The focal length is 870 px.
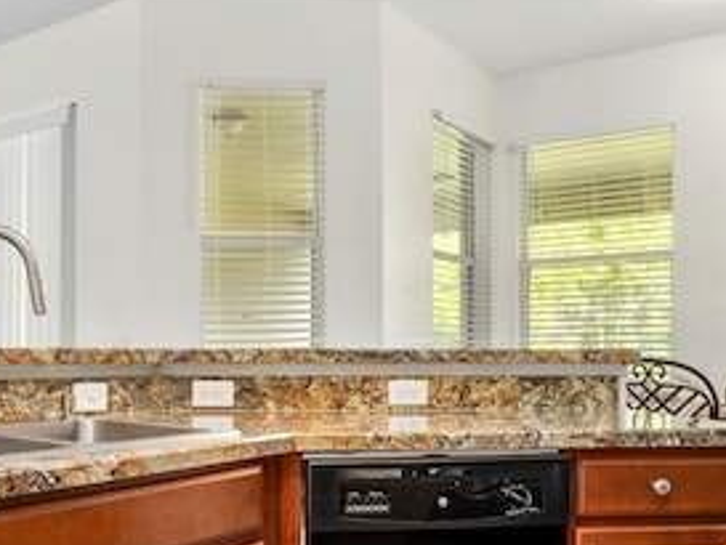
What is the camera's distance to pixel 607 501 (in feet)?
6.63

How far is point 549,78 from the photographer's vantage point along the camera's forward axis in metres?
5.35

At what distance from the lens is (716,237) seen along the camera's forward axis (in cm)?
491

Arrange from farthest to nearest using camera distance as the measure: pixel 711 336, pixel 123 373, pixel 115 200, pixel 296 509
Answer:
pixel 711 336 > pixel 115 200 > pixel 123 373 > pixel 296 509

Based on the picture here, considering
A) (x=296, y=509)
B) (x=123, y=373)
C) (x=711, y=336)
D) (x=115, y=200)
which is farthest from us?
(x=711, y=336)

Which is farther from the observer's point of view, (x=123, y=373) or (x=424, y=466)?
(x=123, y=373)

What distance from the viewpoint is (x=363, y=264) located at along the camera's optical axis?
403 cm

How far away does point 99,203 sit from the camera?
3902 millimetres

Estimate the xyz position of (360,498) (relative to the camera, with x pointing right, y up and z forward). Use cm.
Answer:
(-1, -47, 181)

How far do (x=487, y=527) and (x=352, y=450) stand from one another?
343 millimetres

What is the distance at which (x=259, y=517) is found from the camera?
174 centimetres

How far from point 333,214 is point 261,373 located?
5.45ft

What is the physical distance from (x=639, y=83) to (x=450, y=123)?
1036mm

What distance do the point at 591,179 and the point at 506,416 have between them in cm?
303

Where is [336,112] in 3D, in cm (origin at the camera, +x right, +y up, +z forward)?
(-14, 71, 407)

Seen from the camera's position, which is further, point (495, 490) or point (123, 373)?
point (123, 373)

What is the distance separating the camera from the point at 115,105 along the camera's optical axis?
3888mm

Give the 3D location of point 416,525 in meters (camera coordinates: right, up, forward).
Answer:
(0.11, -0.53, 1.84)

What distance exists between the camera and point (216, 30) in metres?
3.95

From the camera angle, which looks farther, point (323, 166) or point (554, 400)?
point (323, 166)

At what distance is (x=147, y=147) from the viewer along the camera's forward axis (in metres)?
3.78

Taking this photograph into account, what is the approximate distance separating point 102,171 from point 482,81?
7.76 feet

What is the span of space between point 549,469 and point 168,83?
2588mm
